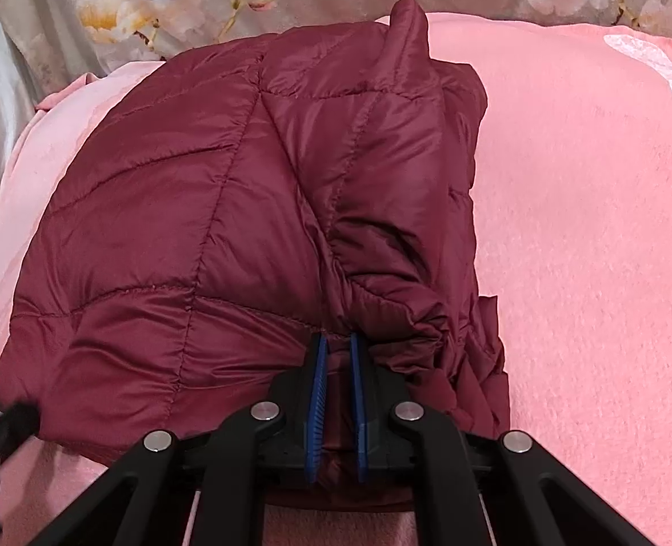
At what distance from the camera does the spot at pixel [47, 152] appear? Tell me briefly.
Approximately 34.9 centimetres.
What depth would a depth sensor at the camera report for the spot at pixel [572, 432]? Tell me briefly.
Looks like 9.3 centimetres.
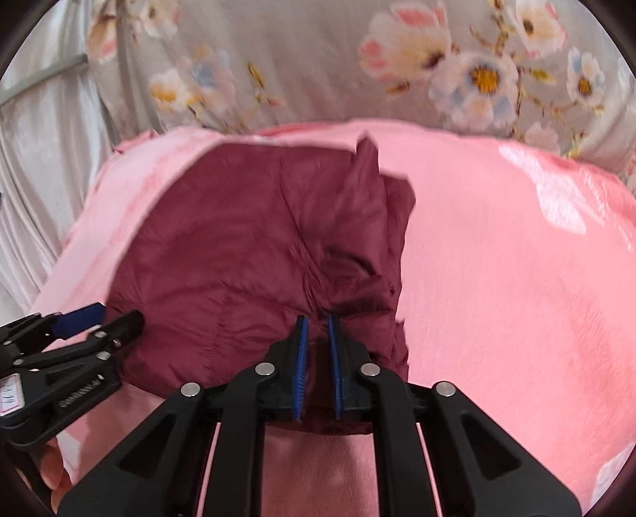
At what distance from the camera does the spot at pixel [208, 283] appear? Tell me briefly.
Approximately 13.6 centimetres.
What depth would a depth sensor at the camera report for the spot at pixel [208, 129]? Tell me briefly.
Looks like 53.3 centimetres.
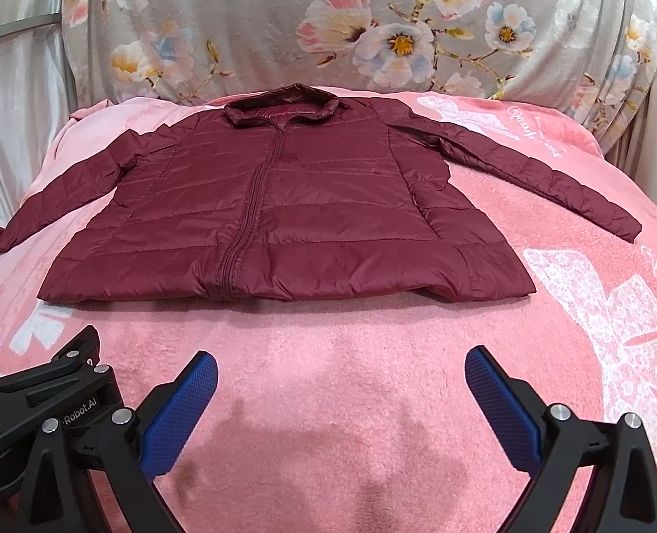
At what distance from the camera does the spot at pixel [359, 309] appear? Tell me briefly.
Approximately 24.2 centimetres.
What depth would a depth sensor at the camera report for the spot at pixel [413, 118]? Tell me briefly.
Looks like 51.5 centimetres.
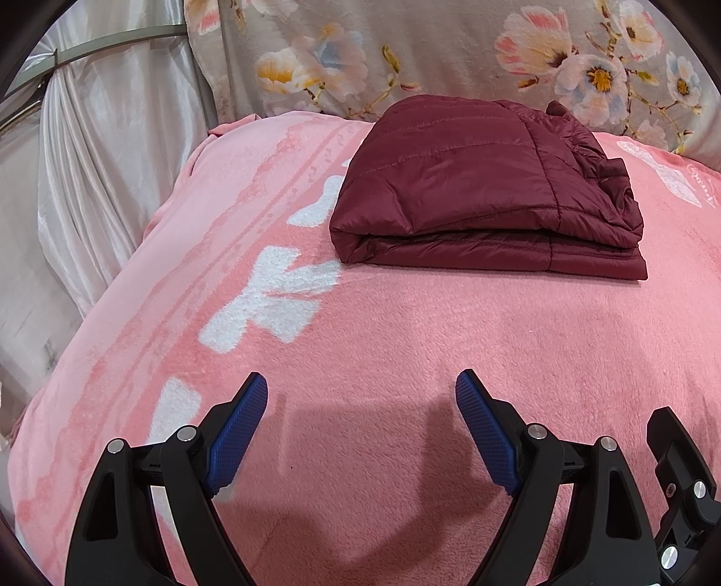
At what distance from the camera does the spot at pixel [219, 177] appear? Tell me briefly.
Approximately 39.3 centimetres.
What depth would a depth sensor at the camera report for the spot at pixel [561, 170]? Tell me briefly.
Looks like 14.4 centimetres.
